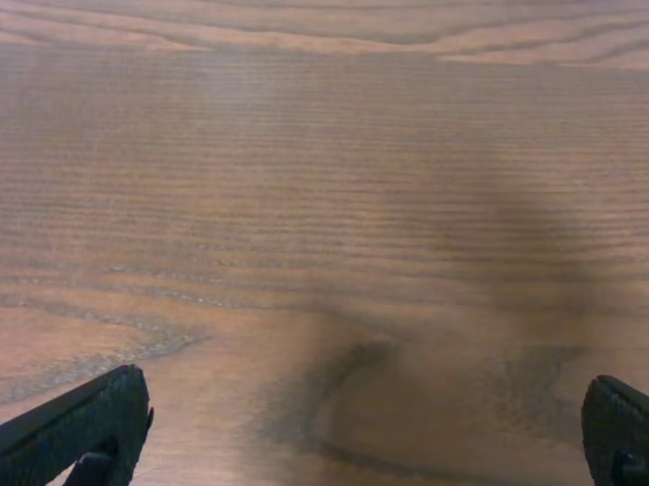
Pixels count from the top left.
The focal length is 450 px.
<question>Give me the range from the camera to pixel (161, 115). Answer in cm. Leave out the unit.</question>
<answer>25.2</answer>
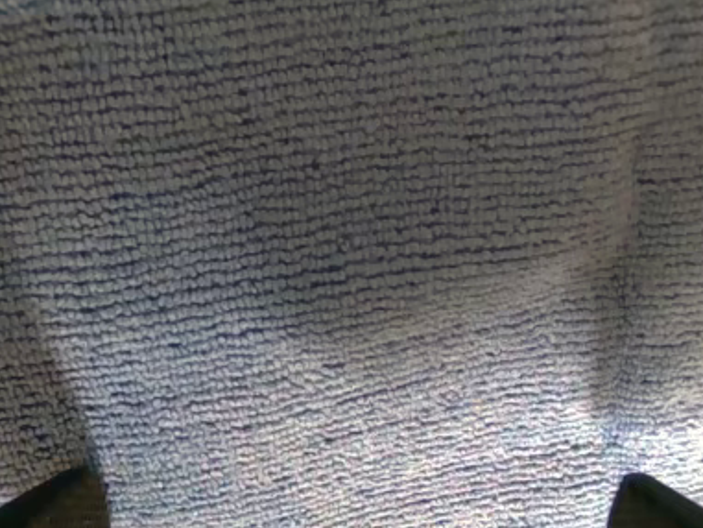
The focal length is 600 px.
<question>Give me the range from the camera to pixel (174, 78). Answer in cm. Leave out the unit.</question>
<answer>8.2</answer>
